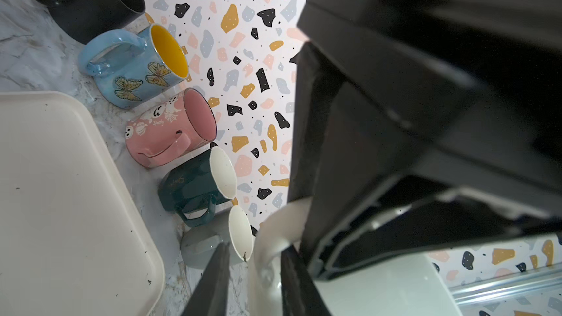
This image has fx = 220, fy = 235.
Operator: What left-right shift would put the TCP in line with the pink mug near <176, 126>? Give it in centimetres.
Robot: Left: 10.7 cm
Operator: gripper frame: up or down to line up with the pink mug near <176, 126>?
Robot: Down
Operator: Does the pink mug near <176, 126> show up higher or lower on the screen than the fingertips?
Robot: Higher
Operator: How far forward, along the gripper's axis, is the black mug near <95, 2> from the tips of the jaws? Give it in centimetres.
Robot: 27.2 cm
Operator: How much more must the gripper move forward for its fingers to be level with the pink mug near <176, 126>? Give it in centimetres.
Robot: 21.7 cm
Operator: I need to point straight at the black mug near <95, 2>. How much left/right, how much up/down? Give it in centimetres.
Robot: Left: 20.8 cm, up: 9.4 cm
